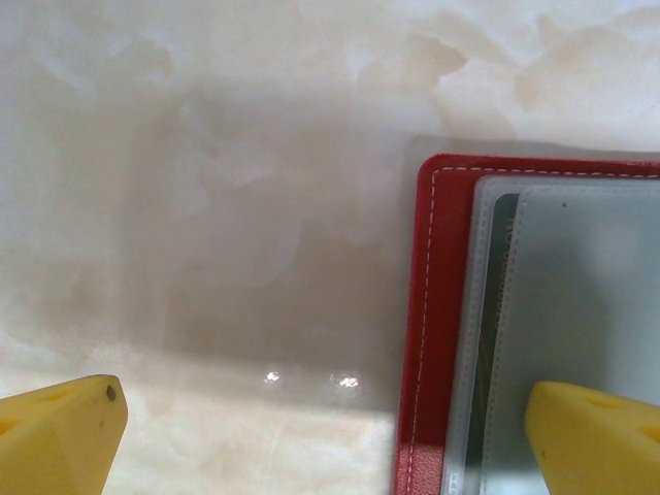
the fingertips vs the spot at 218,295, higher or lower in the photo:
lower
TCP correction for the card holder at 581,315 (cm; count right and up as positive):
[5.6, 2.1]
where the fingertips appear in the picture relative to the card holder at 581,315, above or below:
below
